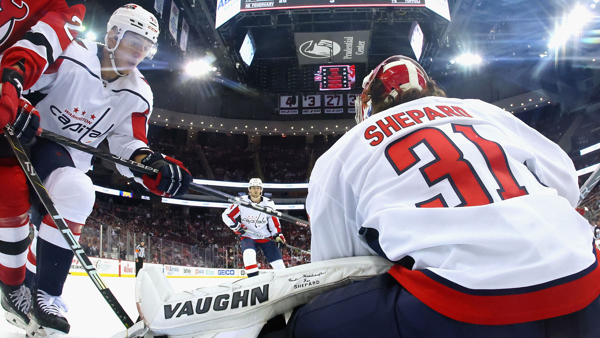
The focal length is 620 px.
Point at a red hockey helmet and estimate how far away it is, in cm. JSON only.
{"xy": [392, 82], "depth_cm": 181.4}
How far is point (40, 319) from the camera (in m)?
2.318
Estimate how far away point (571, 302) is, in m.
1.275
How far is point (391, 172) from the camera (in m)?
1.454
